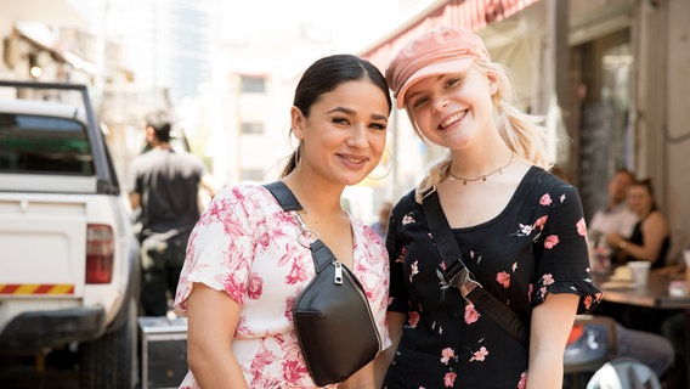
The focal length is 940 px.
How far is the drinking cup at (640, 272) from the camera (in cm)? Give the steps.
Edge pixels: (639, 260), (639, 286)
Actual span ≈ 16.8 cm
Span in pixels = 286 − 260 = 26 px
Distance = focal length × actual span ÷ span in pixels = 940 × 16.8 ÷ 26 = 607.4 cm
